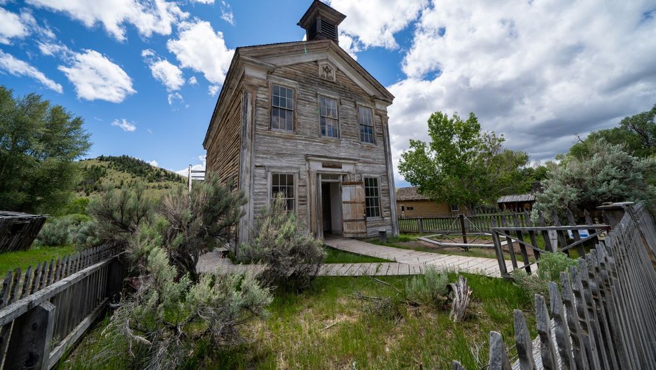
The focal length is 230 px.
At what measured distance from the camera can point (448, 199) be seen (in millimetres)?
21875

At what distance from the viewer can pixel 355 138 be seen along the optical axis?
10617 mm

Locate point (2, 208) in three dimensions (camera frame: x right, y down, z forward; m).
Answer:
(-20.91, 1.50, 14.56)

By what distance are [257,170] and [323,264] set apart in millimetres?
4206

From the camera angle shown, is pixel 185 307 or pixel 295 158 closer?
pixel 185 307

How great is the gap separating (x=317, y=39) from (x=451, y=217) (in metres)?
11.4

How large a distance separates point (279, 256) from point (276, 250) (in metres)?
0.13

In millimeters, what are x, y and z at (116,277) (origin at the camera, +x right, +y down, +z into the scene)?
(-3556, 1559, 3822)

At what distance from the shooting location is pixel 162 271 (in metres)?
2.46

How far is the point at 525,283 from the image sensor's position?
10.8 ft

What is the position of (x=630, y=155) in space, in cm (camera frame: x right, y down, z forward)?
(885, -86, 663)

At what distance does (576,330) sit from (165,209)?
5.09 m

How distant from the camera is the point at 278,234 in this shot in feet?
14.3

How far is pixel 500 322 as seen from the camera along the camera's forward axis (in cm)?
288

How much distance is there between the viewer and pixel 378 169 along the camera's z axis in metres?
11.0

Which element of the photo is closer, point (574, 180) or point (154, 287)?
point (154, 287)

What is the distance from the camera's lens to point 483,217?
10.7 m

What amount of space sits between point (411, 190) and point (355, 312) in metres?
31.9

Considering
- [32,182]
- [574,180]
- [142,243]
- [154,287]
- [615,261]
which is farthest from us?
[32,182]

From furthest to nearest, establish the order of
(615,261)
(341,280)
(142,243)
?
(341,280)
(142,243)
(615,261)

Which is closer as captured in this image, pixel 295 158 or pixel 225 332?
pixel 225 332

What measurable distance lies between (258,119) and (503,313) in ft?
27.6

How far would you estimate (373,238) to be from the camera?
9961 millimetres
